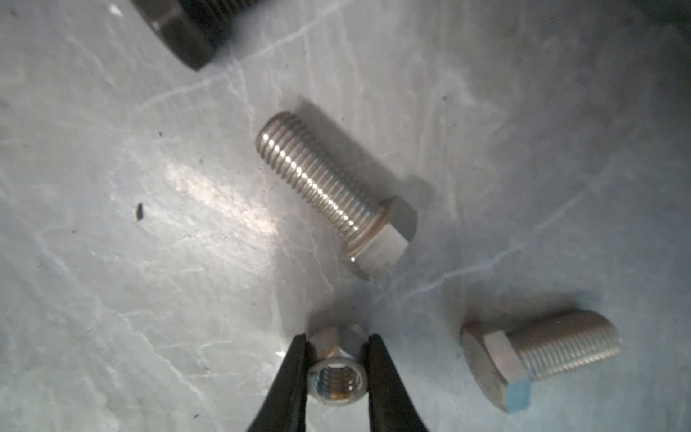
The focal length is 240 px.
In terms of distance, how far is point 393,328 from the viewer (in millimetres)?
100

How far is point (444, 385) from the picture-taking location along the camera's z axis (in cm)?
10.9

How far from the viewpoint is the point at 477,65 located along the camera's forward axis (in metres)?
0.07

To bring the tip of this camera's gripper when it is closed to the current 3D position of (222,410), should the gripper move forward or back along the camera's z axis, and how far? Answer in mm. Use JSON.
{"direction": "forward", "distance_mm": 19}

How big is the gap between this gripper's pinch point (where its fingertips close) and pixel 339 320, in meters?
0.01

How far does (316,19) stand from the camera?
70mm

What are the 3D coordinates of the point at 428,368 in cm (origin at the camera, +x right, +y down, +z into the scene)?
(4.0, 6.6, 10.7)

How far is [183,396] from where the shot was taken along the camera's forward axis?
0.364ft

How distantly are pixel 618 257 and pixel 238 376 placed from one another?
16.0 cm

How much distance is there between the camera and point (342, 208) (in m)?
0.07

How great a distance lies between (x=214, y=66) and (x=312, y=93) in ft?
0.10

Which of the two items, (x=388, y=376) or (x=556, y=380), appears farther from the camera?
(x=556, y=380)

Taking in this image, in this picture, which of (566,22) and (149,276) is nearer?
(566,22)

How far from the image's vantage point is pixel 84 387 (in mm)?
109

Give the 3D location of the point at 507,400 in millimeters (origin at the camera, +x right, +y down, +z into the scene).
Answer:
(56, 59, 80)

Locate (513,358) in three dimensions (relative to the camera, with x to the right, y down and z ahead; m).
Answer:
(0.059, 0.047, 0.081)

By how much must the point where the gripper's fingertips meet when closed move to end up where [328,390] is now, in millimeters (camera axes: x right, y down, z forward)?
(-2, 12, -5)

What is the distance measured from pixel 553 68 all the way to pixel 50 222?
176 millimetres

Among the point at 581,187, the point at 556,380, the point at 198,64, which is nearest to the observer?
the point at 198,64

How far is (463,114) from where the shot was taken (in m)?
0.08

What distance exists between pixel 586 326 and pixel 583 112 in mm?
71

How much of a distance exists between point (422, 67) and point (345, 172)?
0.127 feet

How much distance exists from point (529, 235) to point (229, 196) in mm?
109

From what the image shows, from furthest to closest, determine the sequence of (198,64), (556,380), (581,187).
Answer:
(556,380) > (581,187) > (198,64)

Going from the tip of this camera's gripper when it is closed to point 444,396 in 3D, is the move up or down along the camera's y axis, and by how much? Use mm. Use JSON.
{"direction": "down", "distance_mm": 30}

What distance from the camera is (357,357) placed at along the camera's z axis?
0.08 metres
